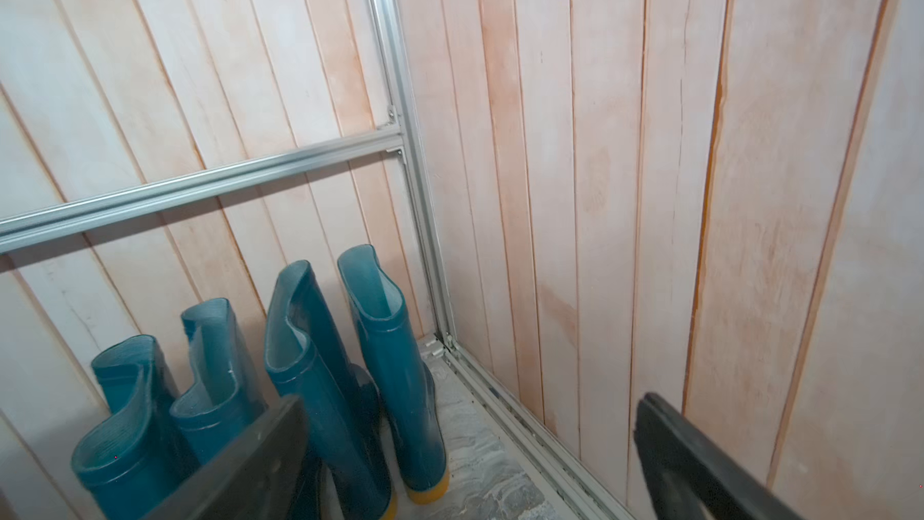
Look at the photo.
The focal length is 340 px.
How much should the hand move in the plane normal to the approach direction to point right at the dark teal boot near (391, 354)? Left: 0.075 metres / down: 0.154 metres.
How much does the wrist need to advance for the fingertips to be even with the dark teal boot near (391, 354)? Roughly 0.165 metres.
